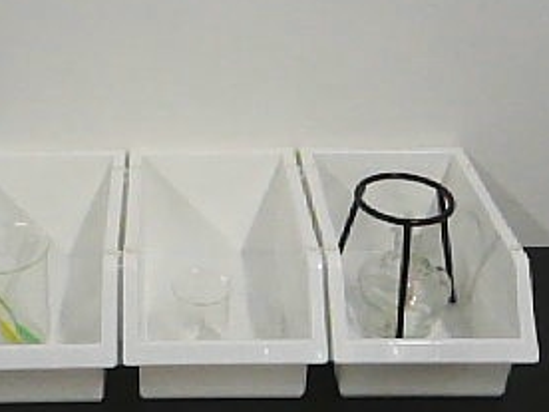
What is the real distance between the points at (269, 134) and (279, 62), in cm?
7.1
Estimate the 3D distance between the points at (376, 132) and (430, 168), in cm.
6.0
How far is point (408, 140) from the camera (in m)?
0.914
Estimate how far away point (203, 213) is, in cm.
92.8
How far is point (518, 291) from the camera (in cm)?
75.8
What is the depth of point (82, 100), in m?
0.893
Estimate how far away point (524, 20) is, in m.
0.876
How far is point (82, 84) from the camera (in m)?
0.887
